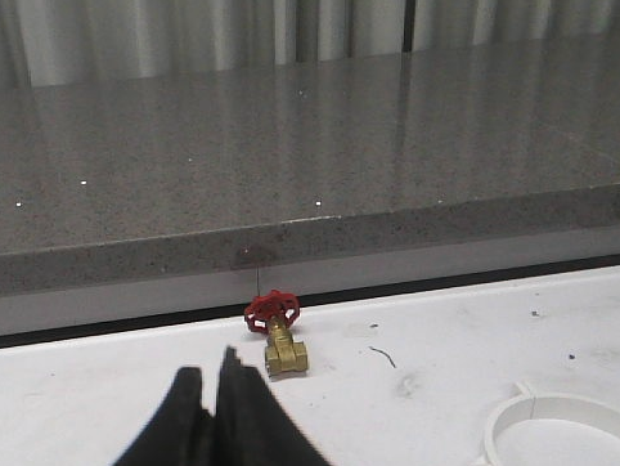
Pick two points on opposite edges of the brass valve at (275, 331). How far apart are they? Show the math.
Physical span ≈ 7.2 cm
Edge pixels: (269, 293), (282, 372)
Span in pixels = √((282 − 269)² + (372 − 293)²) = 80 px
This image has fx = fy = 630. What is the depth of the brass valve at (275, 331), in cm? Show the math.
Depth = focal length × physical span ÷ span in pixels = 630 × 7.2 ÷ 80 = 56.7 cm
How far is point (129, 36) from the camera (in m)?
1.094
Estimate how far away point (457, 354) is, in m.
0.541
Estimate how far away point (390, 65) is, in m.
1.076
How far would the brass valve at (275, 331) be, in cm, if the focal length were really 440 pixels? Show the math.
Depth = focal length × physical span ÷ span in pixels = 440 × 7.2 ÷ 80 = 39.6 cm
